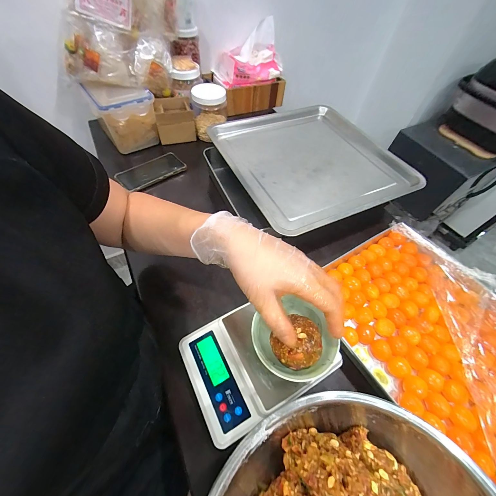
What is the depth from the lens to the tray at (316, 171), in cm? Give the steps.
Edges: (208, 129), (425, 185)
Physical span across the view ≈ 54.3 cm
Apparent span = √((425 − 208)² + (185 − 129)²) = 224 px
Focal length ≈ 240 px
Distance = focal length × physical span ÷ apparent span = 240 × 54.3 ÷ 224 = 58.2 cm
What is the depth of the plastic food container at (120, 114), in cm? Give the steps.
Edges: (84, 94), (152, 94)
Physical span across the view ≈ 18.3 cm
Apparent span = 152 − 84 = 68 px
Distance = focal length × physical span ÷ apparent span = 240 × 18.3 ÷ 68 = 64.6 cm
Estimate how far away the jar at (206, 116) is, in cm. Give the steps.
Edges: (207, 82), (210, 142)
Physical span across the view ≈ 17.4 cm
Apparent span = √((210 − 207)² + (142 − 82)²) = 60 px
Distance = focal length × physical span ÷ apparent span = 240 × 17.4 ÷ 60 = 69.6 cm
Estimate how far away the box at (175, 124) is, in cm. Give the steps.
Edges: (170, 97), (176, 144)
Physical span across the view ≈ 13.3 cm
Apparent span = √((176 − 170)² + (144 − 97)²) = 47 px
Distance = focal length × physical span ÷ apparent span = 240 × 13.3 ÷ 47 = 67.9 cm
